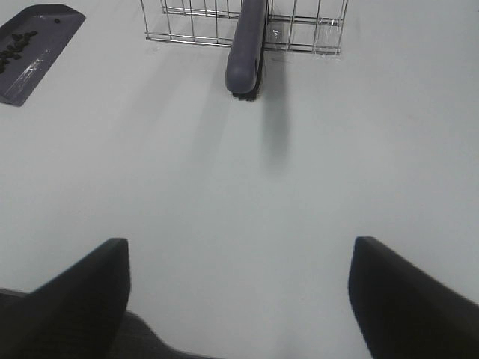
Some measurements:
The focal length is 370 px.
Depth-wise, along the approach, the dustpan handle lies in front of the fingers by 26 cm.
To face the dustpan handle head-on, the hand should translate 1 cm right and 4 cm up.
